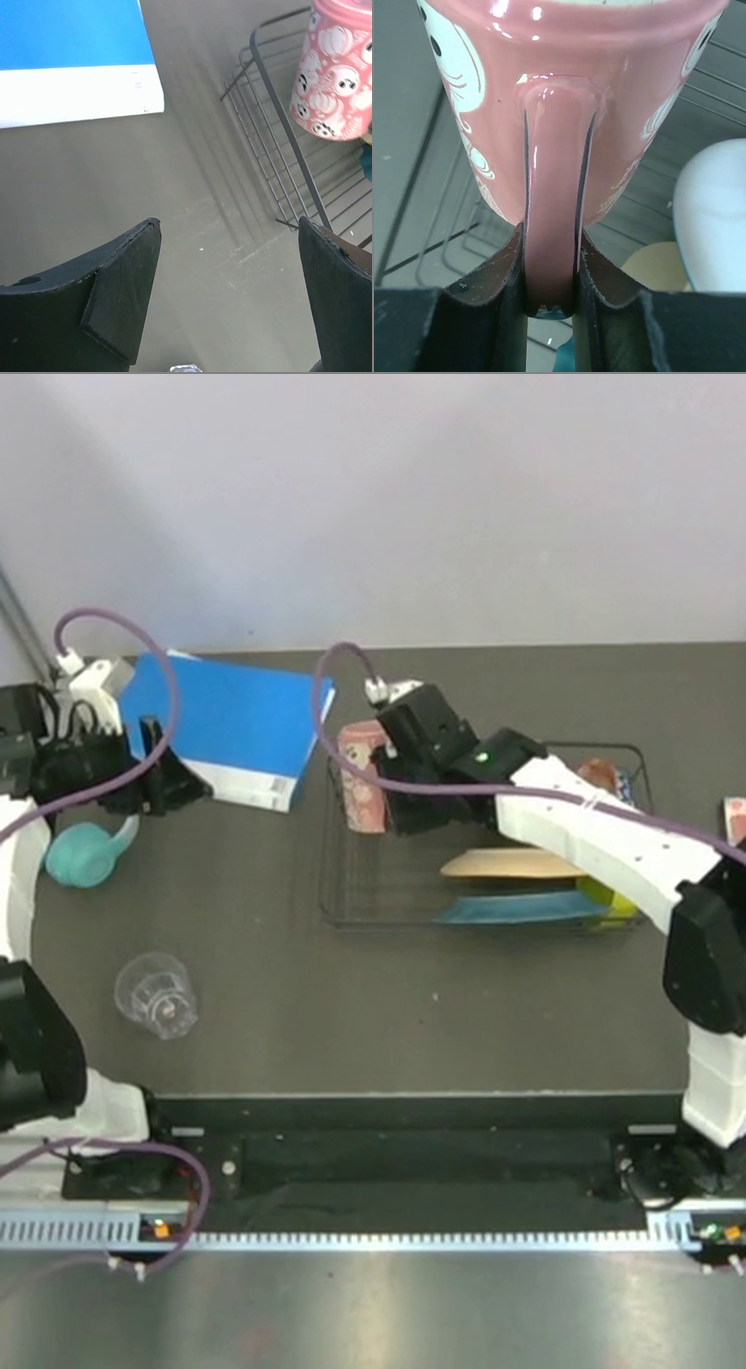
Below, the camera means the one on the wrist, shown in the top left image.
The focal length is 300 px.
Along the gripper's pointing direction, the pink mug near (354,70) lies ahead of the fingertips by 14.9 cm.
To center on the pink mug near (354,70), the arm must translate right.
